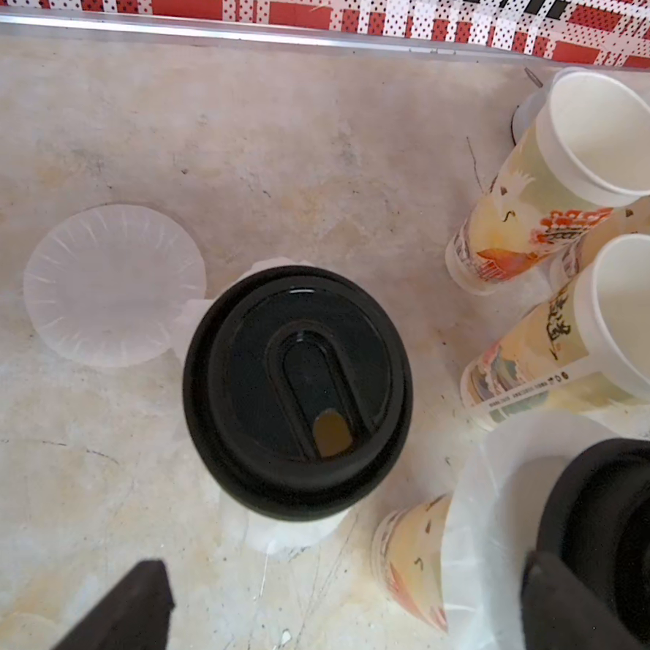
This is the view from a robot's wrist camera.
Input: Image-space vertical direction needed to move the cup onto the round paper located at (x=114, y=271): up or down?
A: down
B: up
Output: A
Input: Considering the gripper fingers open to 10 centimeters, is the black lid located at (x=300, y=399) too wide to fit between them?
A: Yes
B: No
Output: B
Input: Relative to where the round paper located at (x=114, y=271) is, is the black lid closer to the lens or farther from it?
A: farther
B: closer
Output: B
